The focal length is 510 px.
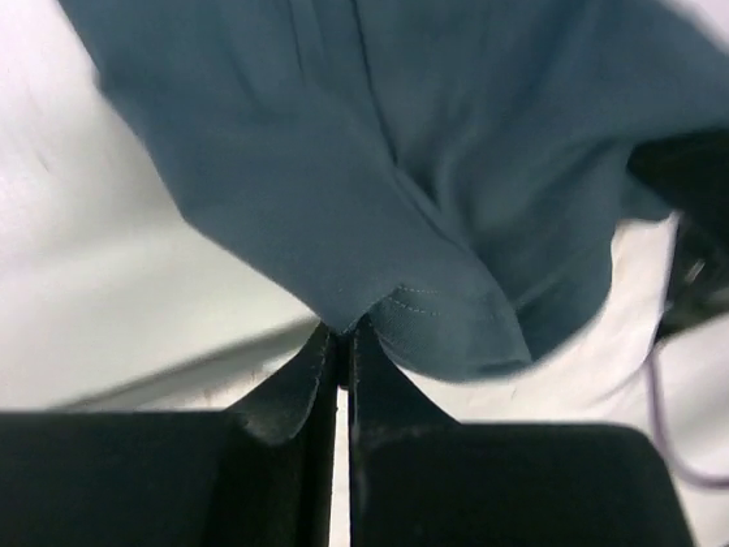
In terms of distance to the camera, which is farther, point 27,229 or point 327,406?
point 27,229

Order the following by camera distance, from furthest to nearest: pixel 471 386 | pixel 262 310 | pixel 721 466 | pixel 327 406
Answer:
pixel 721 466 → pixel 471 386 → pixel 262 310 → pixel 327 406

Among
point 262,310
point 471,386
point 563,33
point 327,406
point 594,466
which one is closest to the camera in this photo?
point 594,466

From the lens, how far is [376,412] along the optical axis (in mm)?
82

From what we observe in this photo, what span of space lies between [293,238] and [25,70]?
0.12 metres

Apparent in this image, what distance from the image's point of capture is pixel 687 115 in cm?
18.2

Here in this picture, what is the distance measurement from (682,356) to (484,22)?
33.1cm

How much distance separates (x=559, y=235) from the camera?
0.717 ft

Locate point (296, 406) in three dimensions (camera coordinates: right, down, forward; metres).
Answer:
(-0.011, 0.022, 0.085)

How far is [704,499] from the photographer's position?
1.752 ft

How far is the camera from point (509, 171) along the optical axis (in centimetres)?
21.9

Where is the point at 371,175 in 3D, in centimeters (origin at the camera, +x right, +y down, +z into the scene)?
(0.3, -4.1, 21.0)

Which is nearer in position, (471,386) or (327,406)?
(327,406)

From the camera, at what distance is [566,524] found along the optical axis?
0.03m

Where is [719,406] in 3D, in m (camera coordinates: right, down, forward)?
(0.332, 0.125, 0.467)

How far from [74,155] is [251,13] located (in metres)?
0.09

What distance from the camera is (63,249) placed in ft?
0.71

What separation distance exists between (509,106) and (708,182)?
89 mm

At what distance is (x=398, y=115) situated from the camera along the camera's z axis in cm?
22.8

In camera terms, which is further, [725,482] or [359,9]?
[725,482]

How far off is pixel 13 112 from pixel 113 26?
5.1cm

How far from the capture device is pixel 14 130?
7.63 inches

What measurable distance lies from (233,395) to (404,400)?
20.1cm
